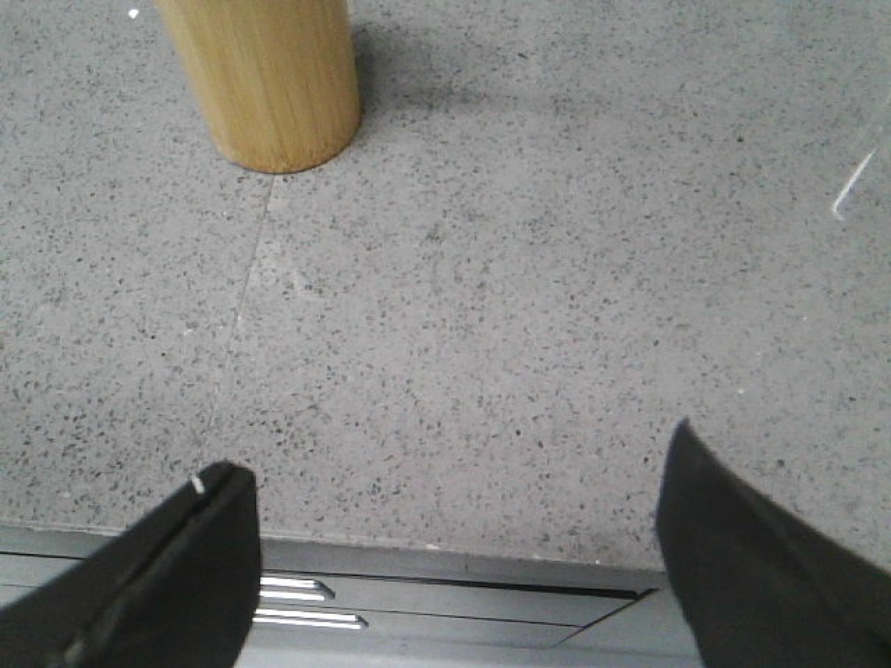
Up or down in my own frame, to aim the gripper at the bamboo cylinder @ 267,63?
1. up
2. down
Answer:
1.
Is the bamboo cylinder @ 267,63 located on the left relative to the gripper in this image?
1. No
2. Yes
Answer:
2.
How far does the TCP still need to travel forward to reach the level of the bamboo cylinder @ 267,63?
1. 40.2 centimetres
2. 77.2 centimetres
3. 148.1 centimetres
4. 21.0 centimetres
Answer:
4.
